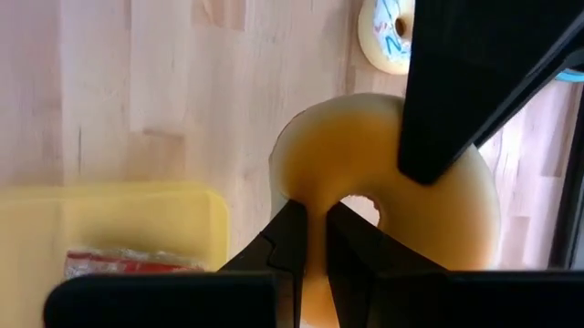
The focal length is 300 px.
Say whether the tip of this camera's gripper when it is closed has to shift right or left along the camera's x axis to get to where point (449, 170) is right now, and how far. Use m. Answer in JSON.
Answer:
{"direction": "right", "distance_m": 0.036}

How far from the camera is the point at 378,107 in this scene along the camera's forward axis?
88 mm

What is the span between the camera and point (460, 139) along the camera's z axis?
0.079 m

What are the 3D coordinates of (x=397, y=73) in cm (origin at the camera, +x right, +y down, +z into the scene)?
(10.4, -8.5, 28.6)

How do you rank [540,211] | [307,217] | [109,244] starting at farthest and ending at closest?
[540,211], [109,244], [307,217]

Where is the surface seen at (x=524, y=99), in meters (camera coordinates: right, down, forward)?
(0.072, -0.019, 0.090)

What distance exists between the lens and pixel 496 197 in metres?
0.091

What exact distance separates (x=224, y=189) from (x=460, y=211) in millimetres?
212

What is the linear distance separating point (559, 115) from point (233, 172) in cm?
42.5

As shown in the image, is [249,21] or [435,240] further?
[249,21]

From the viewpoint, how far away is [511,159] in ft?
1.210

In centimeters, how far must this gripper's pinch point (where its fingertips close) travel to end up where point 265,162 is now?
17.1

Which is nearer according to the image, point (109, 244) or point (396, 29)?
point (109, 244)

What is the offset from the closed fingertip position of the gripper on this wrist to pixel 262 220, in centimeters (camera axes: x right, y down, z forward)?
(-3.7, 3.8, 17.4)

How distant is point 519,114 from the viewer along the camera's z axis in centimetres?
36.1

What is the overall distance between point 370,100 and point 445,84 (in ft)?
0.067

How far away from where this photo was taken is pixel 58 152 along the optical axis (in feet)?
0.741

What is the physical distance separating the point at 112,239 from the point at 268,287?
0.854ft

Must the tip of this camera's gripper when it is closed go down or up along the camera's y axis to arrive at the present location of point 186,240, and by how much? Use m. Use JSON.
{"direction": "down", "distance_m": 0.052}

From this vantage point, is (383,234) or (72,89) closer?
(383,234)

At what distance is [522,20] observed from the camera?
6.6cm

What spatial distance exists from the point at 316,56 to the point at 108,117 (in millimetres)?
184

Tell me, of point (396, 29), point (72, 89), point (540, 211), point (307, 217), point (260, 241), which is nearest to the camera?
point (260, 241)

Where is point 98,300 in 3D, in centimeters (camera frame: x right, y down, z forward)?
(-2.1, 1.6, 3.3)

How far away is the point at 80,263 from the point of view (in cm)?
21.3

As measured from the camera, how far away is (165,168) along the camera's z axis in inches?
9.86

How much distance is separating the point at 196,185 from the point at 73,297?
234 mm
